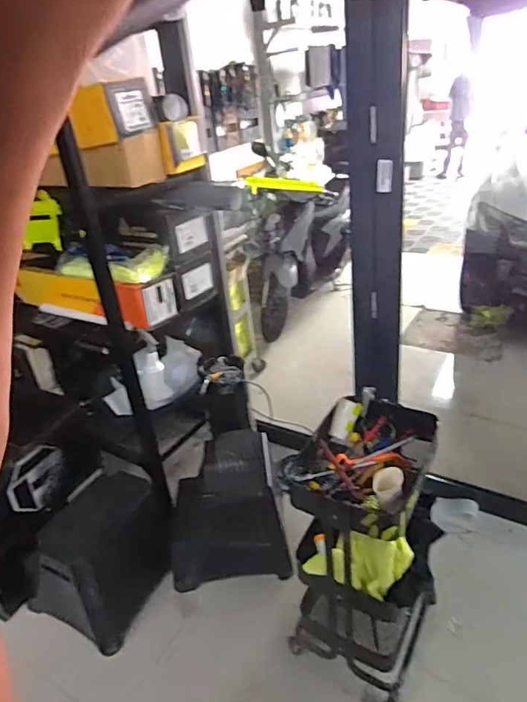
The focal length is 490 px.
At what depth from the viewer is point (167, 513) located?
193.2cm

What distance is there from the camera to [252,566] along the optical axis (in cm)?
185.0

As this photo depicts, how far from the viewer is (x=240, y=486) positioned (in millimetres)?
1823

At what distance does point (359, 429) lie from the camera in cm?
145.6

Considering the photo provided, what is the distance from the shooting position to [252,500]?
1.818 meters

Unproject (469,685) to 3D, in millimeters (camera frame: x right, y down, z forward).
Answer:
(677, 1100, 1648)

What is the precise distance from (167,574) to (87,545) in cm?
33.0

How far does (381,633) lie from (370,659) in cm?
8.9

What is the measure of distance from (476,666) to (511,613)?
0.955ft

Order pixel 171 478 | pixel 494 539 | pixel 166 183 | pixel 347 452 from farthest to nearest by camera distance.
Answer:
1. pixel 171 478
2. pixel 494 539
3. pixel 166 183
4. pixel 347 452

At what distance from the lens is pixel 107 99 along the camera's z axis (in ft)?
4.712

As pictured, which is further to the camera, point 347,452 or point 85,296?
point 85,296

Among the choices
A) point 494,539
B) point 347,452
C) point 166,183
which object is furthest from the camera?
point 494,539

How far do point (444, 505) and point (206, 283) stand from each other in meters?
1.355

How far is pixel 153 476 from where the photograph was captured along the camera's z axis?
193.9cm

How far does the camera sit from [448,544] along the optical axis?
2007 mm

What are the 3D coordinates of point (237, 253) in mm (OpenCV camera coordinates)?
(-139, -516, 2550)

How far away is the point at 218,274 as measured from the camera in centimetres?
213.0

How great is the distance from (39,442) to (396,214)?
151.5cm

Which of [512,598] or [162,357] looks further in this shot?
[162,357]

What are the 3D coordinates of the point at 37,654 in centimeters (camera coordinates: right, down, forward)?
(-78.1, 104.5, 170.0)

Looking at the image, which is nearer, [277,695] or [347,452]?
[347,452]

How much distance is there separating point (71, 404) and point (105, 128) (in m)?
1.045
